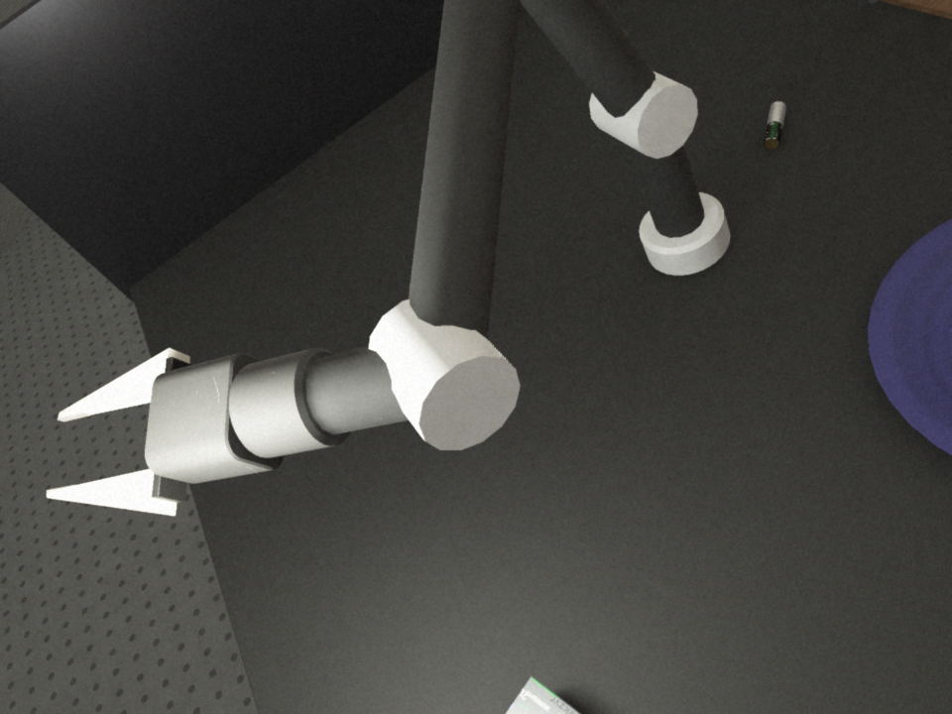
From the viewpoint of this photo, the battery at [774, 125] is 784 millimeters away.
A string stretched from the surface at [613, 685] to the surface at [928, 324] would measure 337 millimeters.
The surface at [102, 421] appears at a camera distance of 2473 millimeters.
